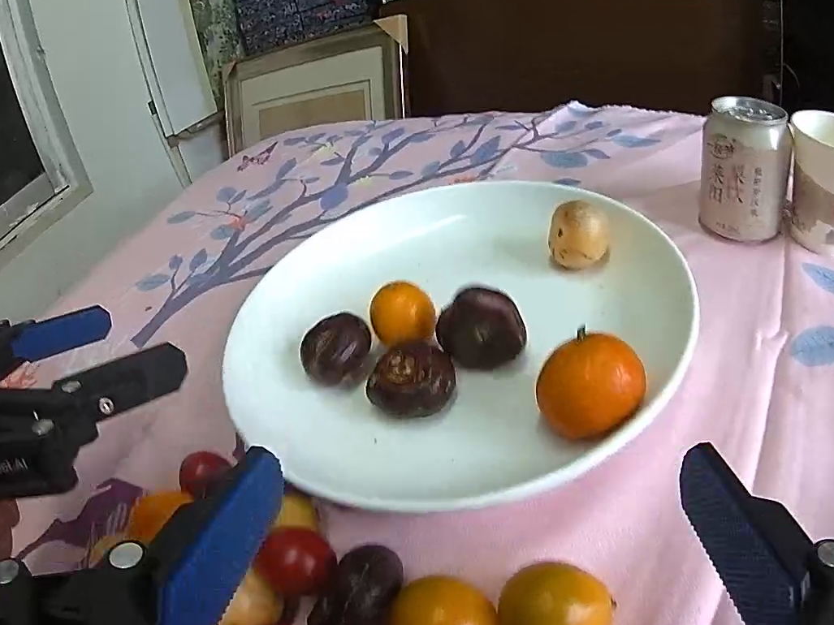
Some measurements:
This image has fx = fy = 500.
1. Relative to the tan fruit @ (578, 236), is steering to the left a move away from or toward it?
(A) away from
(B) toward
(A) away from
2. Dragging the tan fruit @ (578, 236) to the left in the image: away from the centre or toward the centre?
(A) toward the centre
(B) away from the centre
(A) toward the centre
